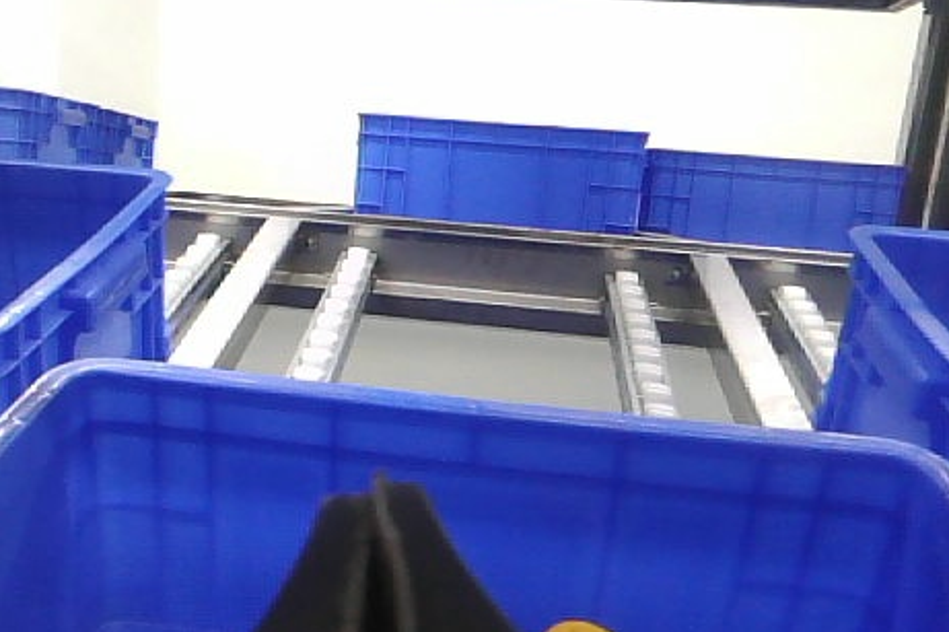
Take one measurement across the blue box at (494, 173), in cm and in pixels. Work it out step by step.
Real size ≈ 41.1 cm
Opposite edges: (359, 165), (639, 183)
Apparent size = sqrt((639 - 359)^2 + (183 - 165)^2) = 281 px
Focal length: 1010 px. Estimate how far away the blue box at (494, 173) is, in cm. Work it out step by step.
Distance from the camera = focal length * real size / apparent size = 1010 * 41.1 / 281 = 147.7 cm
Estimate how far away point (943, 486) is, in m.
0.443
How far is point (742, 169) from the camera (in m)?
1.775
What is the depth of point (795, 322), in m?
1.031
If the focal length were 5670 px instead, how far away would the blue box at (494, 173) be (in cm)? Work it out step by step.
Distance from the camera = focal length * real size / apparent size = 5670 * 41.1 / 281 = 829.3 cm
